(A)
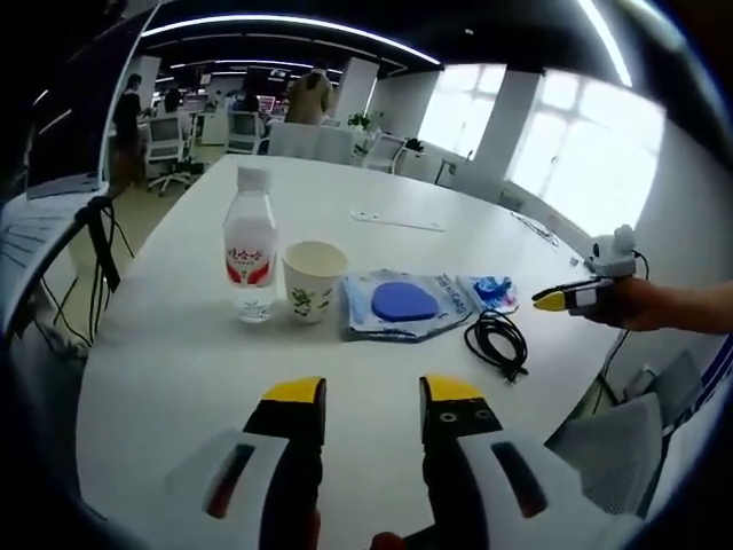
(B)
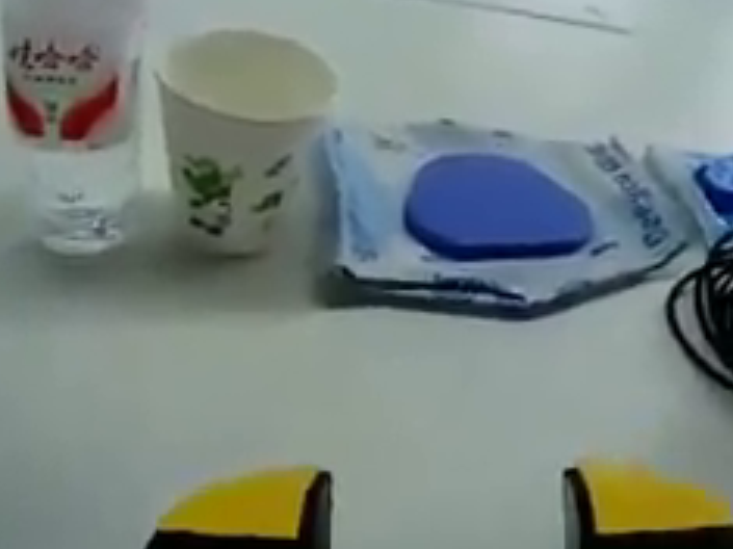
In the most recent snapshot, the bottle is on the left.
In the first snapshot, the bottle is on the left.
